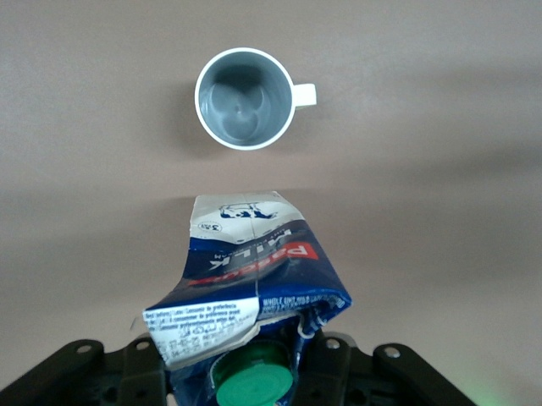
Operator: Could you work out the distance between the green cap at [254, 382] and the point at [205, 126]? Round it.
Robot: The distance is about 20 centimetres.
Operator: In the actual world, the point at [273, 313] is how far from the point at [390, 23]? Round it.
Robot: Approximately 38 centimetres.
Operator: Check whether the distance from the camera to the green cap at [254, 382] exceeds 7 centimetres.
Robot: Yes
Operator: I'd like the distance from the camera to the point at [298, 117]. Round it.
Robot: Looks like 37 centimetres.
Operator: I'd like the distance from the camera to the point at [323, 60]. Round it.
Robot: Roughly 36 centimetres.
Operator: Tell me how far into the scene the point at [273, 313] sits, measured from the camera. Round it.
Robot: Depth: 11 centimetres.
